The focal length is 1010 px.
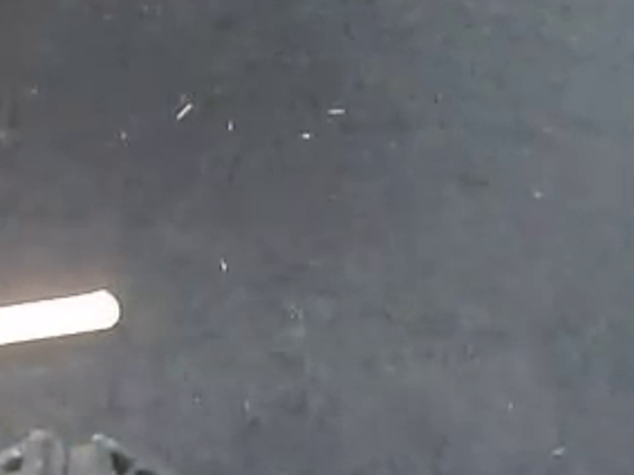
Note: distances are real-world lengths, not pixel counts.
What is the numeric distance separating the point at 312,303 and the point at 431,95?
0.147 feet

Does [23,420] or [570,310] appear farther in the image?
[570,310]

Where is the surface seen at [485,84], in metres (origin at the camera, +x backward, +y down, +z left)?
(-0.191, -0.027, -0.029)

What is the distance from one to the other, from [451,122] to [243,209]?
0.134 ft

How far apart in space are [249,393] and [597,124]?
80 millimetres

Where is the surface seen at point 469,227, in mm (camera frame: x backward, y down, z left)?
(-181, -1, -25)

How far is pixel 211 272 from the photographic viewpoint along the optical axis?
16.8cm

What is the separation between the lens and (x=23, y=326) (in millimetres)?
158

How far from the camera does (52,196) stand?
0.17m

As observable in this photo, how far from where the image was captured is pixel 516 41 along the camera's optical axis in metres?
0.20

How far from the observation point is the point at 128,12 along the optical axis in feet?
0.59

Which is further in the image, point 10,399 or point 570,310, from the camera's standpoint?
point 570,310

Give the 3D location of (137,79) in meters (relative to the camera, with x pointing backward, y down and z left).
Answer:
(-0.177, -0.027, 0.031)

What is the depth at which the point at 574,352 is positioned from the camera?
6.96 inches

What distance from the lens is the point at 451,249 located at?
178 millimetres

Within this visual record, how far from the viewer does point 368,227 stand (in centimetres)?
17.7

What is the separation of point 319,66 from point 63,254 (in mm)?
57

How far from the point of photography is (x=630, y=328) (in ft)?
0.59

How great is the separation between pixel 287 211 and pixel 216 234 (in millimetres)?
13
